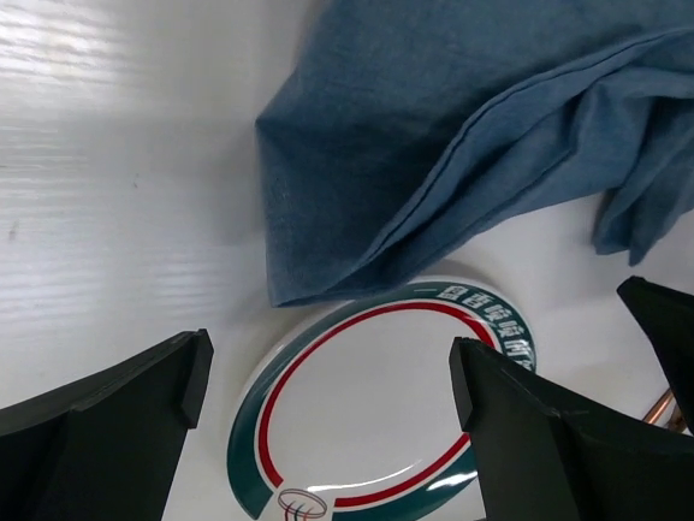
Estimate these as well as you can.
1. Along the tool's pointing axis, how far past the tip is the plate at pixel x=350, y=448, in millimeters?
roughly 36 millimeters
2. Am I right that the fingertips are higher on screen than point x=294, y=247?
no
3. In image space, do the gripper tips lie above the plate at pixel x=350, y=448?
yes
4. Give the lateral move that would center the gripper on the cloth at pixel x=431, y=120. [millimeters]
44 millimeters right
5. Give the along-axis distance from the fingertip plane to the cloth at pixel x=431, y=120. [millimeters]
roughly 116 millimeters
